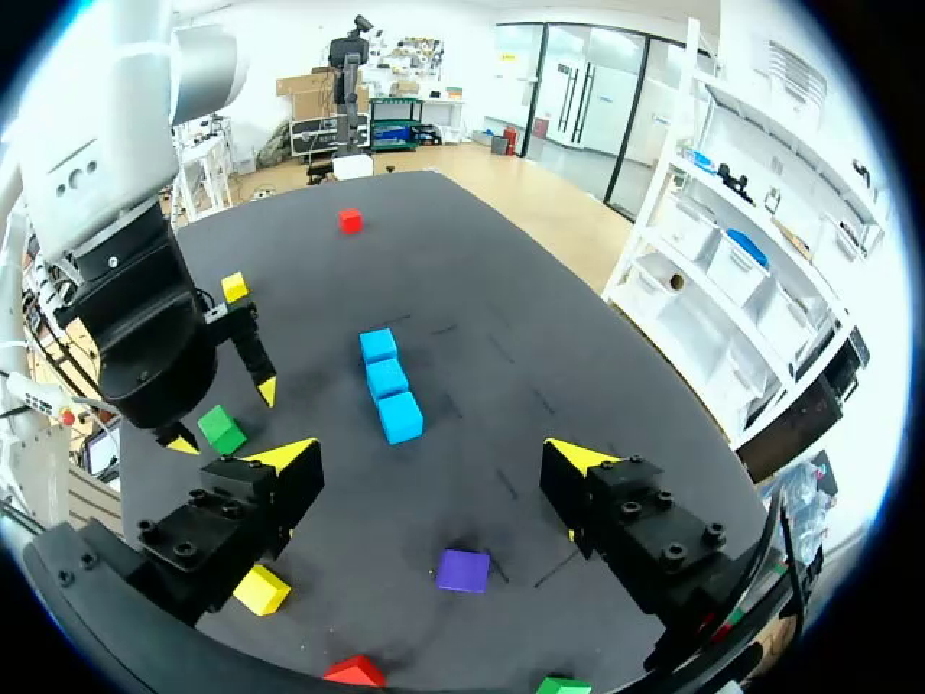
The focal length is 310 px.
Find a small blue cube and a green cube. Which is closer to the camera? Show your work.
Small blue cube: pixel (399, 412), depth: about 23.8 cm
Green cube: pixel (223, 434), depth: about 20.0 cm
Depths: 20.0 < 23.8
Closer to the camera: green cube
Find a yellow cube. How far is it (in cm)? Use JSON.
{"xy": [233, 285], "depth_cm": 32.2}
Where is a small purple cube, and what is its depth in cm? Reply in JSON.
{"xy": [464, 570], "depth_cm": 15.8}
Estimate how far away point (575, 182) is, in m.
3.204
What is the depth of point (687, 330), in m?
1.255
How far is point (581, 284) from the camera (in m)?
0.442
